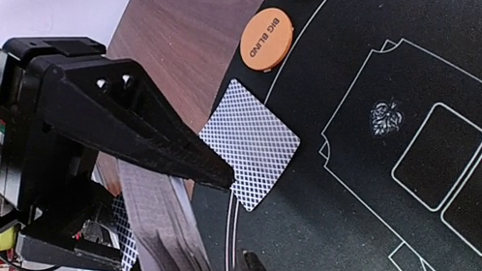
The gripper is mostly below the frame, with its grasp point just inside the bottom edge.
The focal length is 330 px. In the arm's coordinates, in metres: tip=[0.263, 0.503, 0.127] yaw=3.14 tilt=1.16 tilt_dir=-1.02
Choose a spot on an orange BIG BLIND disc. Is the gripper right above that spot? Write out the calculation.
Orange BIG BLIND disc: at (268, 33)
Spot straight below the gripper: (197, 267)
Error right in the picture: about -0.030 m, ignoring height (the point only appears right of the landing spot because of the viewpoint)
Error up in the picture: about 0.151 m
Picture right, in the arm's axes = (cos(yaw), sin(yaw)) = (cos(3.14), sin(3.14)) = (-1.000, 0.002)
Picture up, in the arm's axes = (-sin(yaw), cos(yaw)) = (-0.002, -1.000)
Move = error right * picture right + error up * picture up = -0.030 * (-1.000, 0.002) + 0.151 * (-0.002, -1.000) = (0.030, -0.151) m
Goal = tip + move = (0.263, 0.503) + (0.030, -0.151) = (0.293, 0.352) m
Distance to move = sqrt(0.030^2 + (-0.151)^2) = 0.154 m
Lined up (within 0.02 m)? 0.154 >= 0.02, so no
